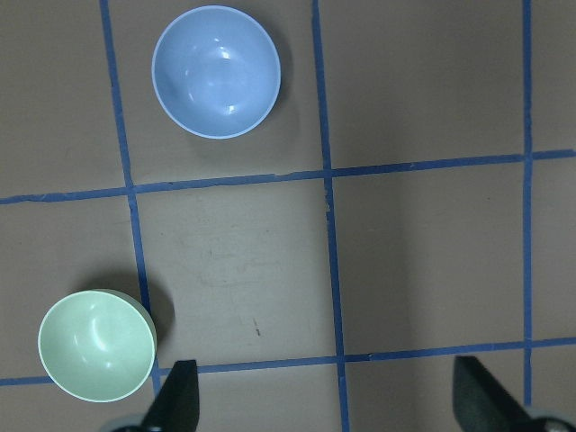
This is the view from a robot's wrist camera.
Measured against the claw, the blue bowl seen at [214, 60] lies left.
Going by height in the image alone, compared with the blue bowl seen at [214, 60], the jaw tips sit lower.
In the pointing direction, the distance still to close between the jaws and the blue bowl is 338 mm.
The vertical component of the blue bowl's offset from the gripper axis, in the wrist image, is 199 mm up.
